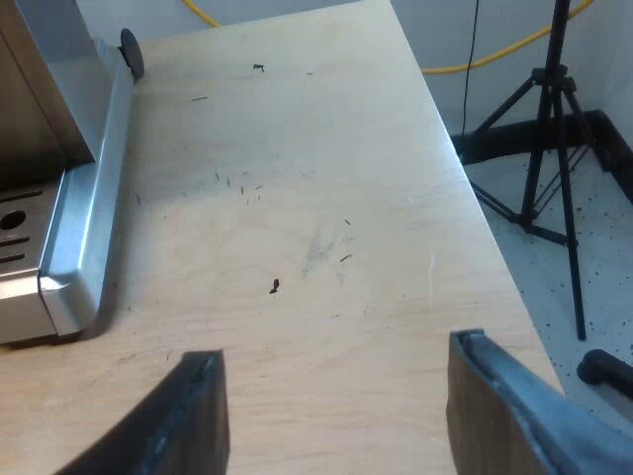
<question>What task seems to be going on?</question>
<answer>Possibly clearing debris off a surface</answer>
<question>Which of the two, point 213,423 or the black tripod near 554,119, is further from the camera? Format: JSON</question>
<answer>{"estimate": "black tripod near 554,119"}</answer>
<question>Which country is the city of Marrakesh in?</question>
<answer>Morocco</answer>
<question>Camera-to-point 419,259 range? I need it in cm. Format: JSON</question>
<answer>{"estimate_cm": 43.8}</answer>
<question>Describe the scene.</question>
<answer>A pale wooden surface has small dark bits scattered across it, with two dark gripper fingers at the bottom of the view. A metal appliance with a slotted tray sits on the left. Behind and to the right are a yellow cable, a light wall and a black stand on a grey floor.</answer>
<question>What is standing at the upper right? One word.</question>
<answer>Tripod</answer>
